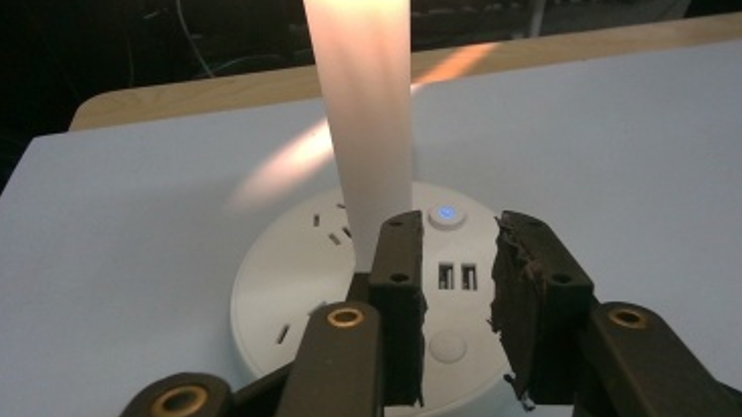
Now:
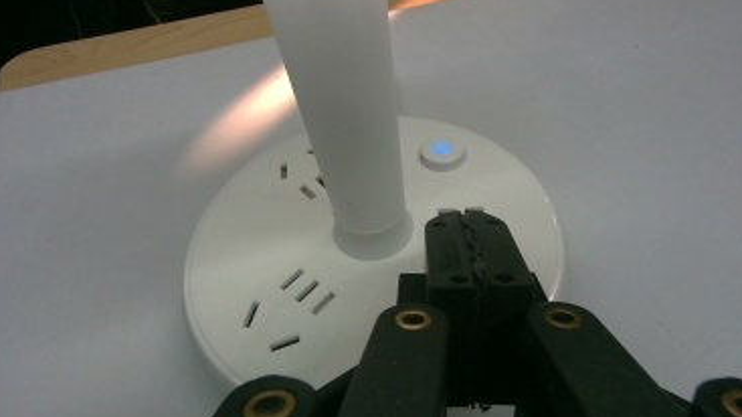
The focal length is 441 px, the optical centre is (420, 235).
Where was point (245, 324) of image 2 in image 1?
[278, 342]
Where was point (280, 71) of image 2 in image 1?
[316, 129]
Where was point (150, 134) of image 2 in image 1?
[202, 176]
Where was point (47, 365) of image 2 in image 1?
[106, 364]
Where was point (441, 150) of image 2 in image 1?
[446, 214]
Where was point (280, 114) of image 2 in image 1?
[315, 166]
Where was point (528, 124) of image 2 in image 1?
[524, 193]
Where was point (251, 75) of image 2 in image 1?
[291, 132]
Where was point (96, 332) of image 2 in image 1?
[147, 340]
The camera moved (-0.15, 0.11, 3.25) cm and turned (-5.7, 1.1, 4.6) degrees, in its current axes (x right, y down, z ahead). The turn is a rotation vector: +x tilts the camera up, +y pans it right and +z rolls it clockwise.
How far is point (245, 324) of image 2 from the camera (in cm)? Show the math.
Same point in image 1: (278, 342)
Lens distortion: small
Without the rotation = (278, 342) rotated by (5.7, -1.1, -4.6) degrees = (279, 308)
Parallax in x = 279 - 245 = 34 px
Pixels from centre = 279 - 420 = -141 px
Depth = (focal length · move right - pixels from centre · move ahead) / parallax = (441 · (-0.15) - (-141) · 3.25) / 34 = (-66.15 - (-458.25)) / 34 = 392.1 / 34 = 11.5 cm
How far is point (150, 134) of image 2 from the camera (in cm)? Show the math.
Same point in image 1: (202, 176)
Lens distortion: small
Without the rotation = (202, 176) rotated by (5.7, -1.1, -4.6) degrees = (182, 148)
Parallax in x = 182 - 150 = 32 px
Pixels from centre = 182 - 420 = -238 px
Depth = (focal length · move right - pixels from centre · move ahead) / parallax = (441 · (-0.15) - (-238) · 3.25) / 32 = (-66.15 - (-773.5)) / 32 = 707.35 / 32 = 22.1 cm
